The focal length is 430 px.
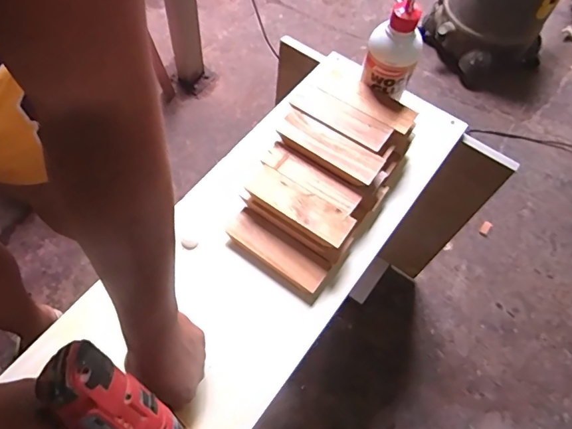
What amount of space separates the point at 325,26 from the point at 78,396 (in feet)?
5.04

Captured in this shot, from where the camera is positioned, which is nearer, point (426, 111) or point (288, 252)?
point (288, 252)

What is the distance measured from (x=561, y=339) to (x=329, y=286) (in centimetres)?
81.9

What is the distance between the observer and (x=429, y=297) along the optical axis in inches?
43.09

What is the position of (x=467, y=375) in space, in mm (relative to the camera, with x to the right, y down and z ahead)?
(419, 373, 1014)

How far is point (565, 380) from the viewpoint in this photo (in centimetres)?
101.7

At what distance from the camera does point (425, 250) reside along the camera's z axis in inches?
40.23

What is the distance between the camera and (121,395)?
12.94 inches

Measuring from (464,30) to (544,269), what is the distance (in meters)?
0.75

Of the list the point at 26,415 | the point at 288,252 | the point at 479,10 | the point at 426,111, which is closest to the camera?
the point at 26,415

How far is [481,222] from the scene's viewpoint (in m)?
1.19

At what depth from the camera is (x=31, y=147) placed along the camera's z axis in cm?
54.0

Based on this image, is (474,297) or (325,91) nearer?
(325,91)

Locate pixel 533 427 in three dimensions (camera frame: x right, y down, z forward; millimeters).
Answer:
(546, 470, 972)

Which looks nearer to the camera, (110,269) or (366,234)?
(110,269)

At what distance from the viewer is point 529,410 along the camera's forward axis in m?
0.99

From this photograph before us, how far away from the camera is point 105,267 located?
1.187ft

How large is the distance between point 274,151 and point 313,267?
0.547 ft

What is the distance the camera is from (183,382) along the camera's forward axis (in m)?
0.43

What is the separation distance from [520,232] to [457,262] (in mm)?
206

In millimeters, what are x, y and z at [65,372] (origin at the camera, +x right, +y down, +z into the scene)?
(-157, 112, 302)

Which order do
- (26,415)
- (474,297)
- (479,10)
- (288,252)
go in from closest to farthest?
(26,415) → (288,252) → (474,297) → (479,10)

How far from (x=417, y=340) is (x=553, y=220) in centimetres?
53.8
